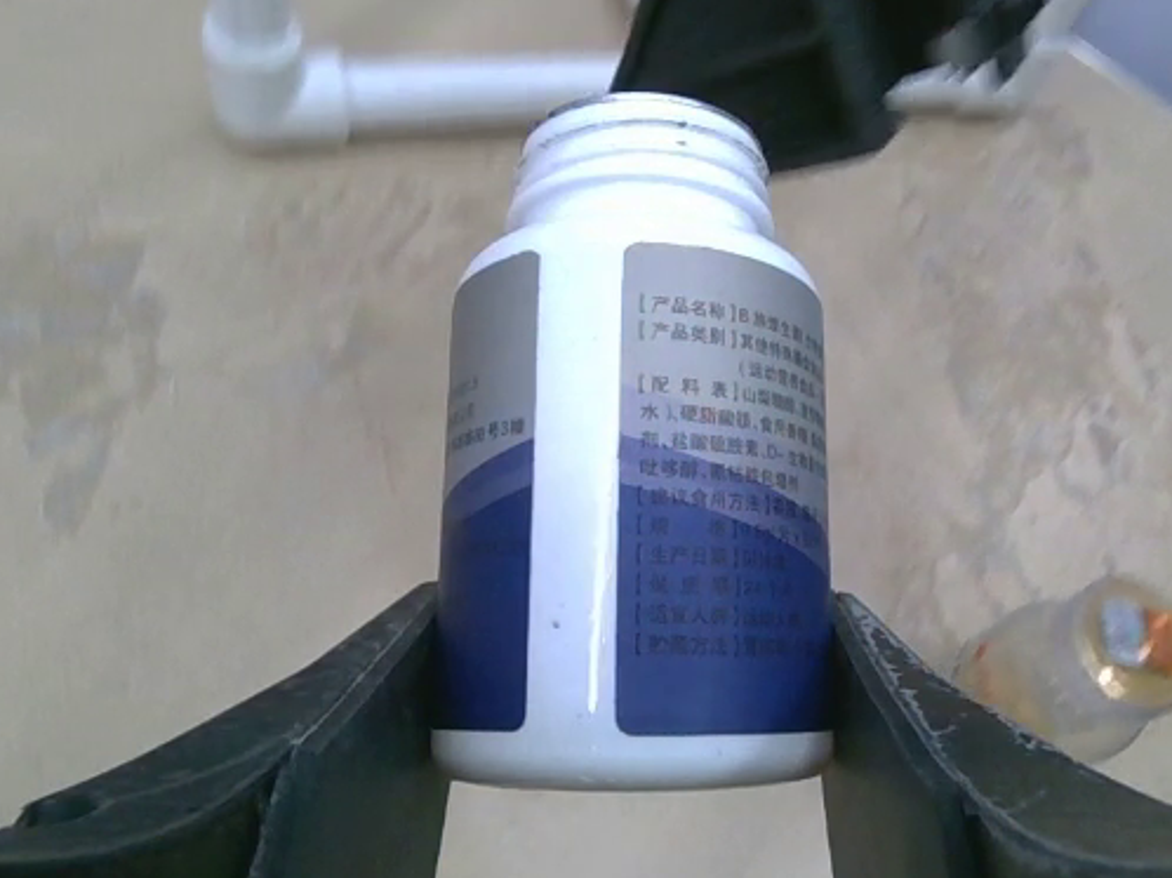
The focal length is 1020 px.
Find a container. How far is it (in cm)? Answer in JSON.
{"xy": [1083, 664], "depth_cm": 27.5}
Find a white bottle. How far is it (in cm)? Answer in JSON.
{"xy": [631, 627], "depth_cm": 10.8}
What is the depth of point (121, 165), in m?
0.373
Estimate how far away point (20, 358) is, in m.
0.324
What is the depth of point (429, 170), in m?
0.416
